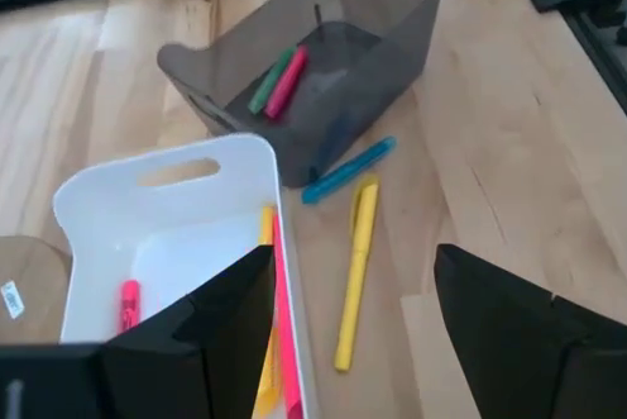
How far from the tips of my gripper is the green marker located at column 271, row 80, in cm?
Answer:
29.2 cm
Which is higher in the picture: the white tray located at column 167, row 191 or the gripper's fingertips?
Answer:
the white tray located at column 167, row 191
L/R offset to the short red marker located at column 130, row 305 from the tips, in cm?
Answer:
left 14.5 cm
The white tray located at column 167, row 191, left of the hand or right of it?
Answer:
left
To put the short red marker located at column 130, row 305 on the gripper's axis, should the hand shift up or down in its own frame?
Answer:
down
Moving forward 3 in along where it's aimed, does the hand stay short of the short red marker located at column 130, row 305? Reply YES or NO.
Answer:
YES
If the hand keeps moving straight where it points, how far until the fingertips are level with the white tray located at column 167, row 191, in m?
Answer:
0.171 m
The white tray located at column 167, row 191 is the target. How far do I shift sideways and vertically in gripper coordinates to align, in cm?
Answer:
left 11.8 cm, then down 4.0 cm
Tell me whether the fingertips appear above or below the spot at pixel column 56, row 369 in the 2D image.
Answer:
above
